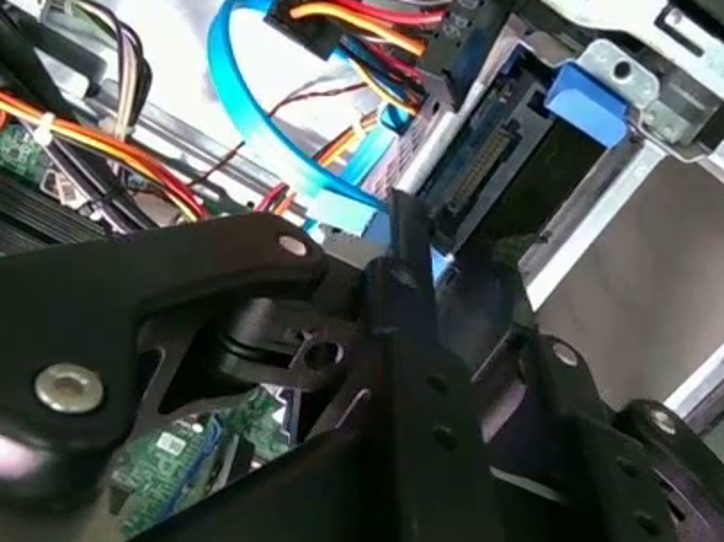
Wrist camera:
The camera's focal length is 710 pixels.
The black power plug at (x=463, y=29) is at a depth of 11.9 centimeters.
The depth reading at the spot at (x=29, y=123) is 20.7 centimeters.
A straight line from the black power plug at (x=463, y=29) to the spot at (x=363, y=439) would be 7.2 centimeters long.
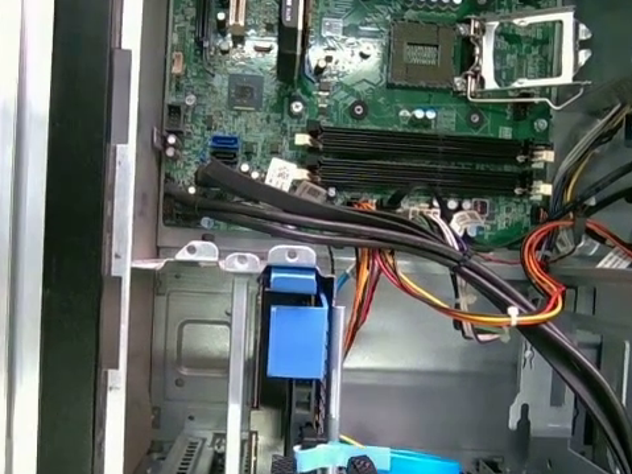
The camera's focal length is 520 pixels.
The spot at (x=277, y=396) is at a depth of 19.1 centimeters.
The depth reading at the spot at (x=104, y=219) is 16.8 centimeters.
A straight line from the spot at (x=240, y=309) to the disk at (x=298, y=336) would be 2.3 centimeters long.
